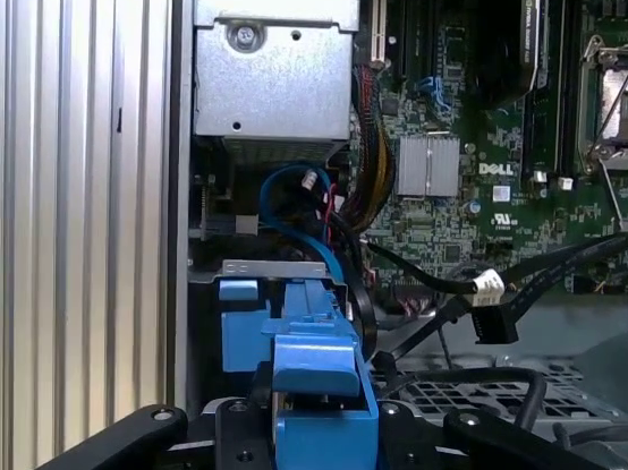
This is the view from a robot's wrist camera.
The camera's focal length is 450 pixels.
how wide the black connector is? Answer in a sentence.
For the black connector, the width is 1.4 cm.
